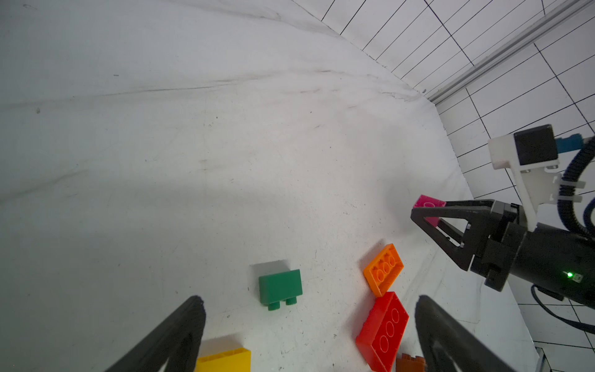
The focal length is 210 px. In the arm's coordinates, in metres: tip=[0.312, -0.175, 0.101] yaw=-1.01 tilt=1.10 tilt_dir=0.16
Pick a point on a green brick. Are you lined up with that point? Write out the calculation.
Green brick: pixel (279, 285)
Where the gripper would land, going straight down: (238, 306)
Offset right in the image ≈ 0.026 m
Offset up in the image ≈ 0.013 m
Image right, in the arm's axes = (cos(yaw), sin(yaw)) = (cos(-1.01), sin(-1.01)) = (0.532, -0.847)
Image up, in the arm's axes = (-sin(yaw), cos(yaw)) = (0.847, 0.532)
Move = offset right × image right + offset up × image up = 0.026 × (0.532, -0.847) + 0.013 × (0.847, 0.532) = (0.025, -0.015) m
New position = tip + move = (0.312, -0.175) + (0.025, -0.015) = (0.337, -0.190) m
Length of the move = √(0.025² + (-0.015)²) = 0.029 m
Lined up (within 0.02 m)? 0.029 ≥ 0.02, so no
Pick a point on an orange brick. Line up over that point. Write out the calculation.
Orange brick: pixel (383, 270)
Where the gripper would land, going straight down: (238, 306)
Offset right in the image ≈ 0.166 m
Offset up in the image ≈ 0.034 m
Image right, in the arm's axes = (cos(yaw), sin(yaw)) = (cos(-1.01), sin(-1.01)) = (0.532, -0.847)
Image up, in the arm's axes = (-sin(yaw), cos(yaw)) = (0.847, 0.532)
Move = offset right × image right + offset up × image up = 0.166 × (0.532, -0.847) + 0.034 × (0.847, 0.532) = (0.117, -0.123) m
New position = tip + move = (0.312, -0.175) + (0.117, -0.123) = (0.429, -0.298) m
Length of the move = √(0.117² + (-0.123)²) = 0.170 m
Lined up before moving (within 0.02 m)? 0.170 ≥ 0.02, so no
